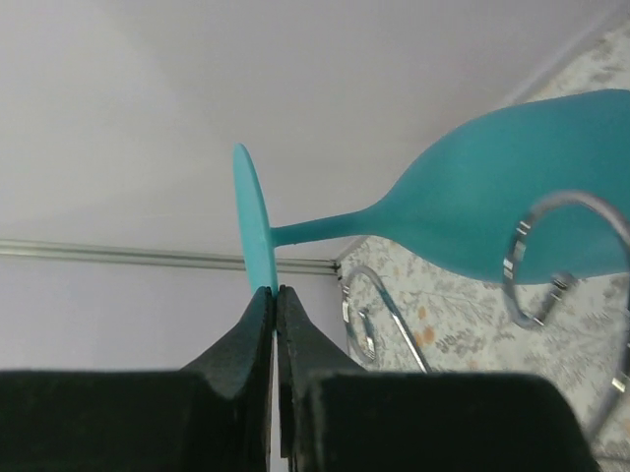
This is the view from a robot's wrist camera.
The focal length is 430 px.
- depth of the surface at (475, 194)
- The surface at (475, 194) sits about 162 mm away.
- delta depth the surface at (318, 134) vs the surface at (598, 239)?
- Something like 453 mm.
- Which is nearer to the camera, would you say: the surface at (540, 197) or the surface at (502, 339)?
- The surface at (540, 197) is closer to the camera.
